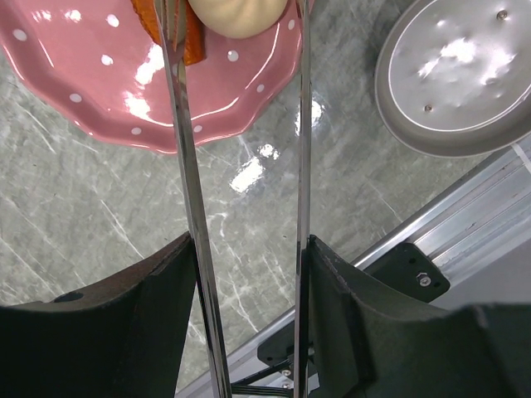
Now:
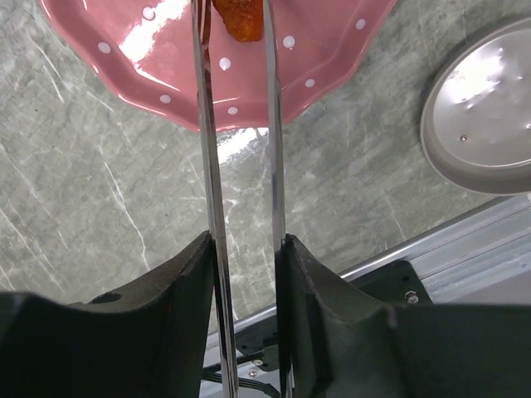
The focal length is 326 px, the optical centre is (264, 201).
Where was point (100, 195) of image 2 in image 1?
[104, 231]
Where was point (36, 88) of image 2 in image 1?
[31, 146]
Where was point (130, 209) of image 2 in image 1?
[132, 239]
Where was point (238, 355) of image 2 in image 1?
[264, 367]
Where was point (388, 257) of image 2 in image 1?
[390, 242]
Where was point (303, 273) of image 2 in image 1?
on the gripper
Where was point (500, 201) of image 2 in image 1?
[489, 162]
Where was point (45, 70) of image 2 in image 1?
[34, 128]
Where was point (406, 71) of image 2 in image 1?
[352, 57]
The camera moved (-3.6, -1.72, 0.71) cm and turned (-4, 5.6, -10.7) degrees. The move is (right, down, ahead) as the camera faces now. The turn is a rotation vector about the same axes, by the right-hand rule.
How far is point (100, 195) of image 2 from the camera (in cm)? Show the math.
Same point in image 1: (104, 231)
Lens distortion: small
Corrected for the turn = (104, 231) rotated by (4, -5.6, 10.7) degrees = (62, 174)
Disparity in x = 62 − 100 = -38 px
Pixels from centre = 62 − 264 = -202 px
Depth = (focal length × move right − pixels from centre × move ahead) ÷ disparity = (326 × (-3.6) − (-202) × 0.71) ÷ (-38) = (-1173.6 − (-143.42)) ÷ (-38) = -1030.18 ÷ (-38) = 27.1 cm
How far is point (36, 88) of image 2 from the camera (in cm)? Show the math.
Same point in image 1: (31, 146)
Lens distortion: small
Corrected for the turn = (31, 146) rotated by (4, -5.6, 10.7) degrees = (-8, 67)
Disparity in x = -8 − 36 = -44 px
Pixels from centre = -8 − 264 = -272 px
Depth = (focal length × move right − pixels from centre × move ahead) ÷ disparity = (326 × (-3.6) − (-272) × 0.71) ÷ (-44) = (-1173.6 − (-193.12)) ÷ (-44) = -980.48 ÷ (-44) = 22.3 cm
